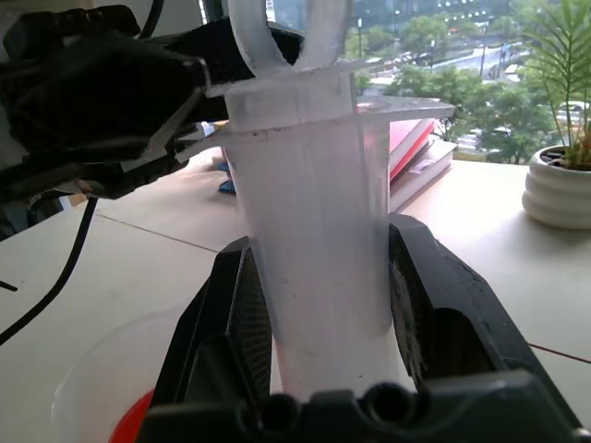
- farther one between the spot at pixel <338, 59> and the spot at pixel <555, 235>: the spot at pixel <555, 235>
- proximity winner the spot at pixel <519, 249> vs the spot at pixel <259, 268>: the spot at pixel <259, 268>
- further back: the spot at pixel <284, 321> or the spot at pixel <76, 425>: the spot at pixel <76, 425>
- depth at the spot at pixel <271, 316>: 9.5 cm
